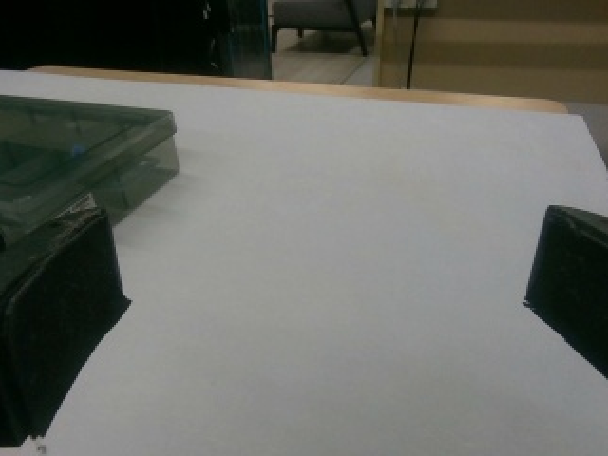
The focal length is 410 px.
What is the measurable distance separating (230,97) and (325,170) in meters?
0.205

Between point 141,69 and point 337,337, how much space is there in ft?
4.697

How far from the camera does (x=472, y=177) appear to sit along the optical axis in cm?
29.0

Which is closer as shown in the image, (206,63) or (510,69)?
(510,69)

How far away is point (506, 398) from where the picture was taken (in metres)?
0.154

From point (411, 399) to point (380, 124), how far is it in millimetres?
275

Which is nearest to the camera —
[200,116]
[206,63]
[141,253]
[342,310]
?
[342,310]

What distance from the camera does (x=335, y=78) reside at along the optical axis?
2795 millimetres

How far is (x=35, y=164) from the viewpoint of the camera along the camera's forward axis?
0.249m

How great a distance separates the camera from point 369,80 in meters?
2.725

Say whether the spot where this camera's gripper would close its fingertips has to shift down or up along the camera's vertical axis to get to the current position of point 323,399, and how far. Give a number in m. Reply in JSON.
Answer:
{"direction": "down", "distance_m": 0.057}

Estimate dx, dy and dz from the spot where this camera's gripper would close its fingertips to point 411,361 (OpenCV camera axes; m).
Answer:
(0.038, 0.046, 0.057)

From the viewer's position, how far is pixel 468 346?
174mm

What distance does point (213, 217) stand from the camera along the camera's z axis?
26.6 cm

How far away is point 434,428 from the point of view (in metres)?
0.146

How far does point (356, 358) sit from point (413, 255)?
0.247 feet

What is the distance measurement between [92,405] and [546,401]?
17.2 centimetres

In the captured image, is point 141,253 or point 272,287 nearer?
point 272,287

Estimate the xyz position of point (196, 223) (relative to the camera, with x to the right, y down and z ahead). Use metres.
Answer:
(-0.069, -0.003, 0.262)

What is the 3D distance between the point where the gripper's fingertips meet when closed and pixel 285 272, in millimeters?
108

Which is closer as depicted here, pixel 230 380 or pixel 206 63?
pixel 230 380

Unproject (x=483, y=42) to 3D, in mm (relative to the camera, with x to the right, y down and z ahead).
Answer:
(594, -614, 1376)

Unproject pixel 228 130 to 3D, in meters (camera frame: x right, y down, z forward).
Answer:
(-0.070, -0.092, 0.385)

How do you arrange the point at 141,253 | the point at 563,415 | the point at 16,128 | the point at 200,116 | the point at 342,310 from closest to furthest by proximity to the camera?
the point at 563,415 < the point at 342,310 < the point at 141,253 < the point at 16,128 < the point at 200,116

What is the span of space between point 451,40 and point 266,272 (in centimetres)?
145.8

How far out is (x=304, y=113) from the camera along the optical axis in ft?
1.351

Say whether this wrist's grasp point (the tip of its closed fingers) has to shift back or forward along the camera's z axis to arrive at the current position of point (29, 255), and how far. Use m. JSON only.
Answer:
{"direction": "back", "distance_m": 0.046}
